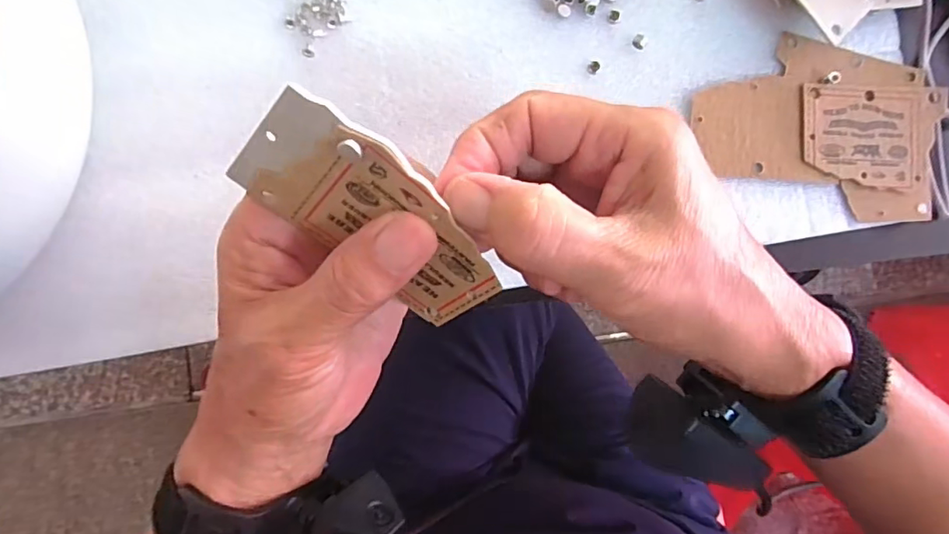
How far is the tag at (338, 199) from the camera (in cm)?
17.1
